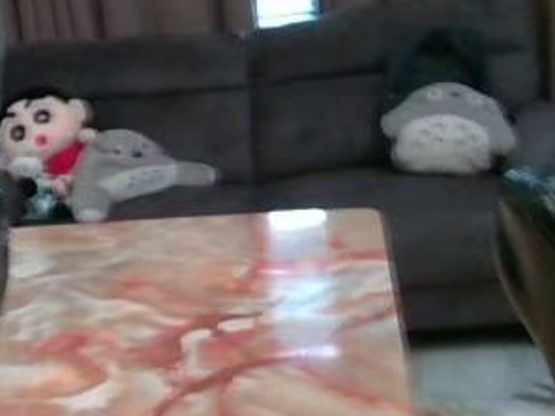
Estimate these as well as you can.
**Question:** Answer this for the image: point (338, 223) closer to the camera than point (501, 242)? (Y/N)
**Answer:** N

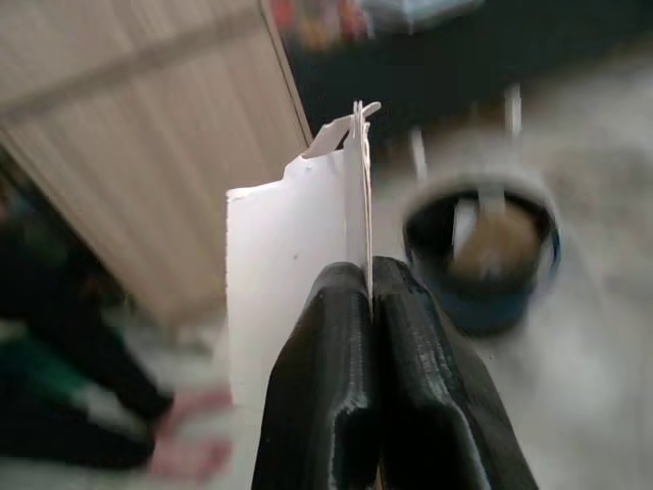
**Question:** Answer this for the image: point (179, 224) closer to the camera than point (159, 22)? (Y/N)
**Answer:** N

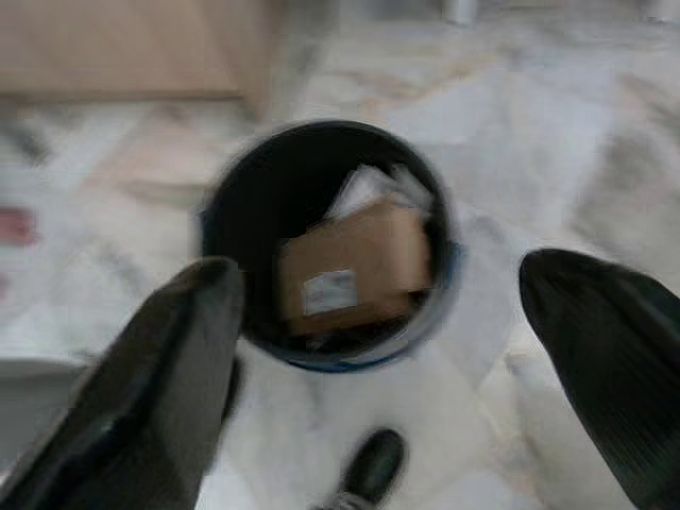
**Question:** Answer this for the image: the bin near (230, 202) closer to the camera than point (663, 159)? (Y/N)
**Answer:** Y

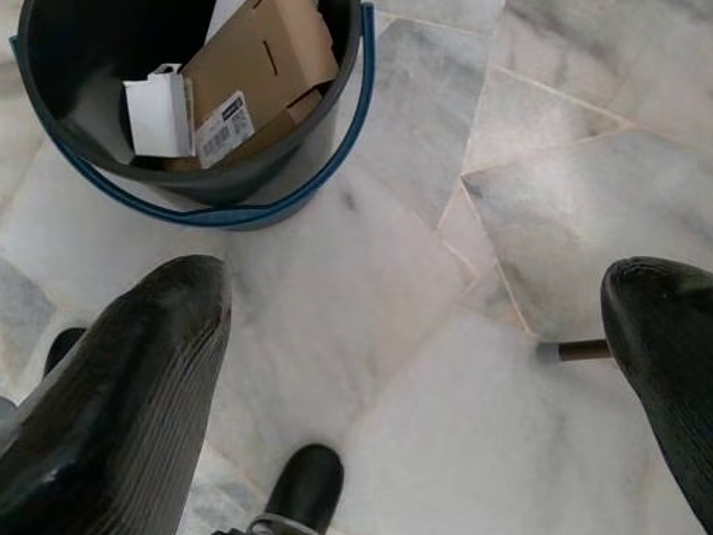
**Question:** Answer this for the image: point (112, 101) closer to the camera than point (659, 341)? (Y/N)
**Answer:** N

